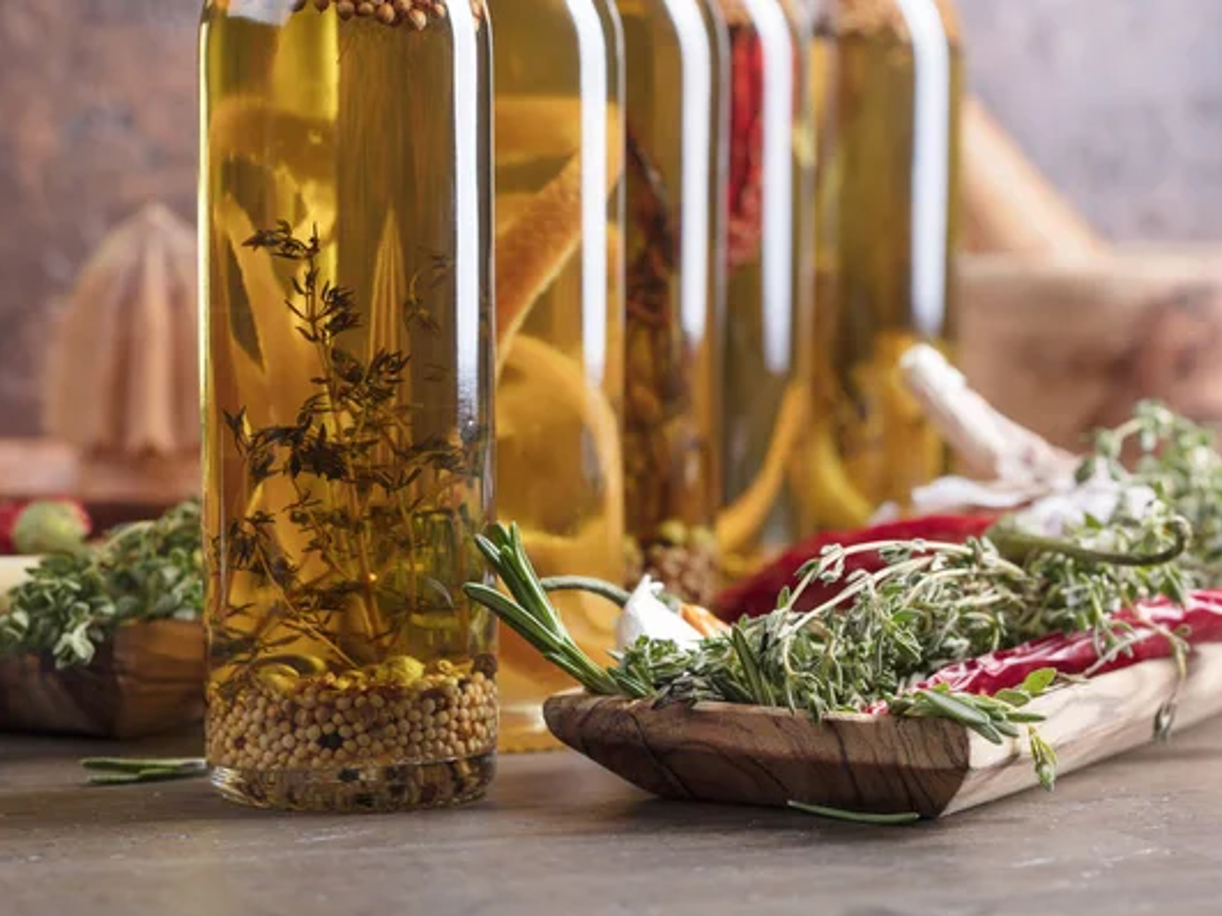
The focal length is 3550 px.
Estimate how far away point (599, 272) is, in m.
0.930
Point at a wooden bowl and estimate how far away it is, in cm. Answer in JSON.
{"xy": [889, 742], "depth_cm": 80.4}
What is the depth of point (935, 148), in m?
1.186
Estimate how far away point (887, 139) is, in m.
1.183
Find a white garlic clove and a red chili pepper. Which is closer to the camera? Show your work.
White garlic clove: pixel (652, 620), depth ≈ 88.1 cm
Red chili pepper: pixel (806, 551), depth ≈ 97.3 cm
Compare the depths: 88.1 < 97.3
Closer to the camera: white garlic clove
